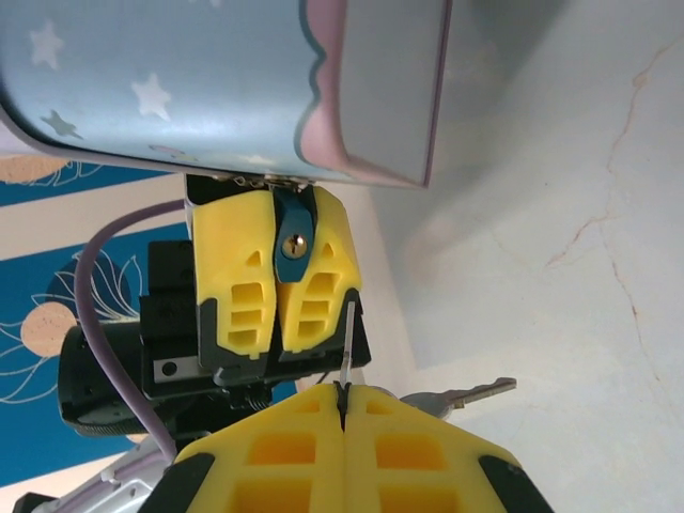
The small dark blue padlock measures 0.011 m across.
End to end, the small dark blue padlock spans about 0.029 m.
